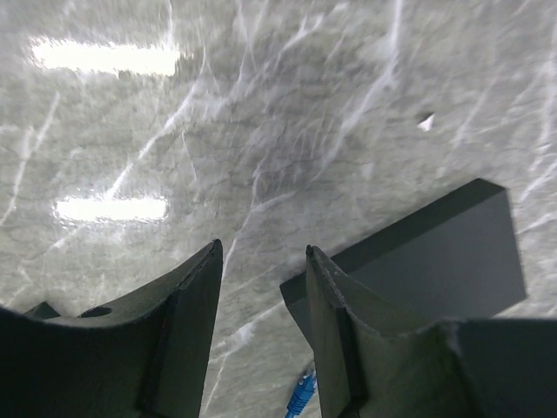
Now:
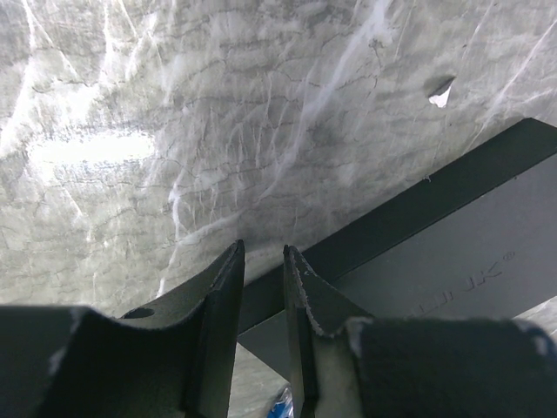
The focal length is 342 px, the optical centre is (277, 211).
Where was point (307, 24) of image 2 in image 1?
[348, 75]
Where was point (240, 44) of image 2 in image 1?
[311, 82]
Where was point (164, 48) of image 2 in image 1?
[269, 80]
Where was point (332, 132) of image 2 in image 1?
[359, 140]
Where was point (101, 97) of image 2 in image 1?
[228, 104]
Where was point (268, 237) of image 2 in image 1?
[312, 213]
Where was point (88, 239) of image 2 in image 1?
[194, 200]
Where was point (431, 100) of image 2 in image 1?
[420, 126]
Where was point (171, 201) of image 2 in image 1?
[253, 177]
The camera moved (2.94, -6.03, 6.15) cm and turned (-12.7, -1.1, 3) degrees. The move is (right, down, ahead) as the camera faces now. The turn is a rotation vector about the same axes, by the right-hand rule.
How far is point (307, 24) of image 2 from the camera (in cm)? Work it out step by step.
In image 1: (348, 75)
Lens distortion: small
Without the rotation = (348, 75) rotated by (12.7, 1.1, -3) degrees = (354, -28)
Shift in y = -28 - 24 = -52 px
Pixels from centre = -28 - 211 = -239 px
Depth = (focal length · move down - pixels from centre · move ahead) / shift = (342 · (-6.03) - (-239) · 6.15) / (-52) = (-2062.26 - (-1469.85)) / (-52) = -592.41 / (-52) = 11.4 cm
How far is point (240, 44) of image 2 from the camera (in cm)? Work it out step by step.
In image 1: (311, 82)
Lens distortion: small
Without the rotation = (311, 82) rotated by (12.7, 1.1, -3) degrees = (312, -17)
Shift in x = 312 - 240 = 72 px
Pixels from centre = 312 - 277 = 35 px
Depth = (focal length · move right - pixels from centre · move ahead) / shift = (342 · 2.94 - 35 · 6.15) / 72 = (1005.48 - 215.25) / 72 = 790.23 / 72 = 11.0 cm
